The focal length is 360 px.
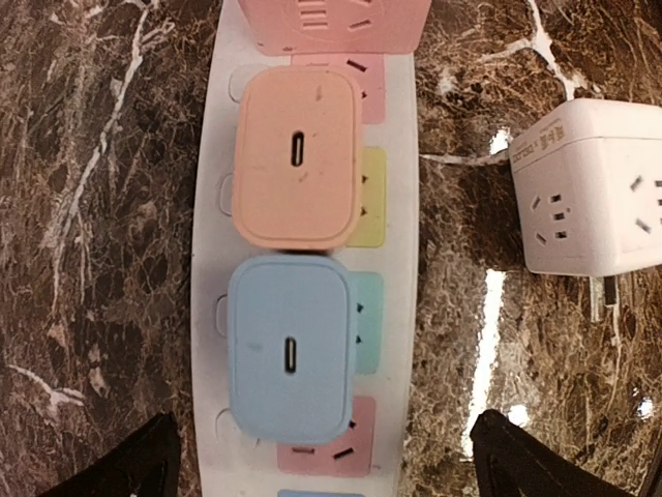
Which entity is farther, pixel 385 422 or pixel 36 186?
pixel 36 186

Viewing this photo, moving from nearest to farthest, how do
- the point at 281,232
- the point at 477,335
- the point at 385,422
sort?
the point at 281,232, the point at 385,422, the point at 477,335

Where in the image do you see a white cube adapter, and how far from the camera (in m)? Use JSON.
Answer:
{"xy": [595, 186], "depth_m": 0.084}

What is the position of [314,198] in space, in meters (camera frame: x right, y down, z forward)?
(-0.002, -0.010, 0.072)

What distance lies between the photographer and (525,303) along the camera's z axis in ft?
0.451

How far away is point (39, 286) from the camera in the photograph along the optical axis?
0.155m

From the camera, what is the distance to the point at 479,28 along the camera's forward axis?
0.142m

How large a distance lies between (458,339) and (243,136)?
0.117 meters

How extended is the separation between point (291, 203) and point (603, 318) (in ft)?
0.534

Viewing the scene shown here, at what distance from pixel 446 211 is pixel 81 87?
0.207m

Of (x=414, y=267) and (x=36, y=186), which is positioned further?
(x=36, y=186)

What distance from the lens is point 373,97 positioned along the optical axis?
114 millimetres

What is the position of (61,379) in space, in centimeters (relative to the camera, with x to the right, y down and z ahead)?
(-14.6, 7.3, 15.2)

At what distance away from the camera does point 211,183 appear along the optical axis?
0.117 metres

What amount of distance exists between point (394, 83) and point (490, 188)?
0.063 m

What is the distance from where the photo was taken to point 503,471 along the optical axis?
3.01 inches

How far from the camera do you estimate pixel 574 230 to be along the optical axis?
9.4 centimetres

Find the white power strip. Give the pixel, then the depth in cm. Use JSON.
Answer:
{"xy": [209, 250], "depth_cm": 11.7}

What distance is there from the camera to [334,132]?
7.3 centimetres
